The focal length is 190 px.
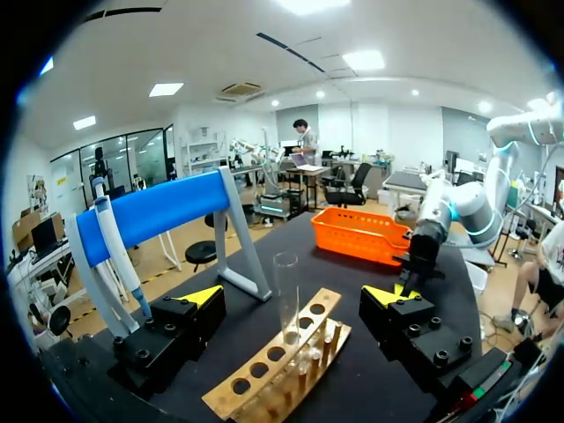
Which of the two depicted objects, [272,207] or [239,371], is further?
[272,207]

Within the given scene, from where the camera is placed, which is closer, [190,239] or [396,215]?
[396,215]

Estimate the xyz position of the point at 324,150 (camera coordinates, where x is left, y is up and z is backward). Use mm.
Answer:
(-1041, 2130, -5380)

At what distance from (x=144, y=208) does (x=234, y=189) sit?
166 mm

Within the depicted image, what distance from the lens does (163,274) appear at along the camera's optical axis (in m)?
1.597

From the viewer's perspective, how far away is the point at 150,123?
151.05 inches

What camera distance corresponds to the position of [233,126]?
4.879 metres

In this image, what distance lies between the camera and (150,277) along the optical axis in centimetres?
153.3

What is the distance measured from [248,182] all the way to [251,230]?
2.930 m

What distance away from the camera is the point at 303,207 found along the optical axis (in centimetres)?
310.8

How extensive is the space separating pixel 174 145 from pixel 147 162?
4.186 feet

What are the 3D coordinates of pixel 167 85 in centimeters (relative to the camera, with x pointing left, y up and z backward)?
(223.4, 244.2, -217.7)

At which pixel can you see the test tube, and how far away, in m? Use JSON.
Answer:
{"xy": [286, 295], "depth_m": 0.161}

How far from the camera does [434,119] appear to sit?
3.265 metres

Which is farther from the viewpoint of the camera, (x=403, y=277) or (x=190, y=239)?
(x=190, y=239)

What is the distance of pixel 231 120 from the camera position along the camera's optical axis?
477.4 centimetres

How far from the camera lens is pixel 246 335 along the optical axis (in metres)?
0.284

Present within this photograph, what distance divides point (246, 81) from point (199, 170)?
242.2 centimetres
